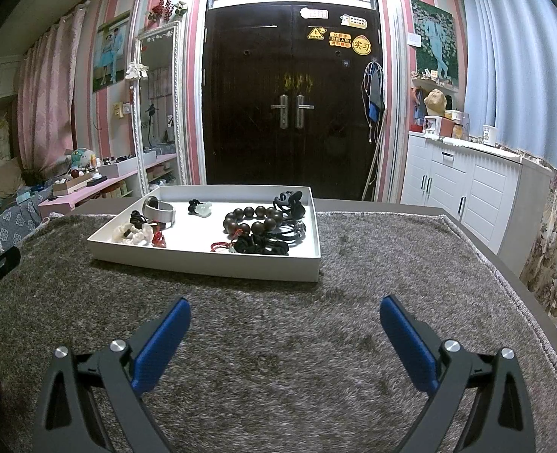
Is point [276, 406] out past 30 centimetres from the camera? no
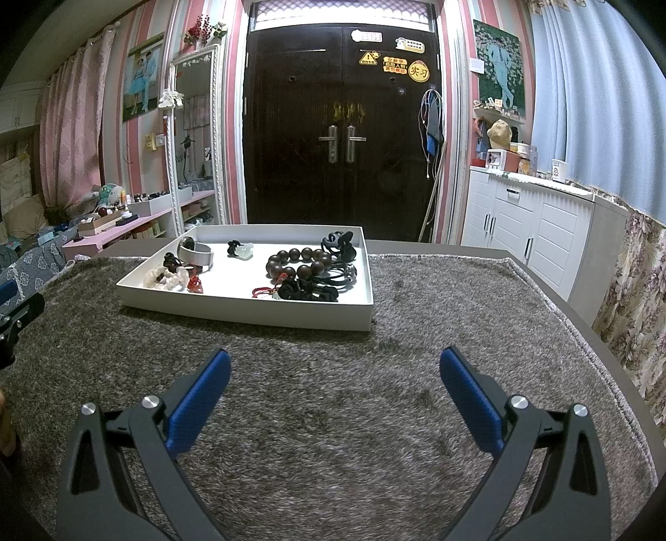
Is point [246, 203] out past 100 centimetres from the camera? yes
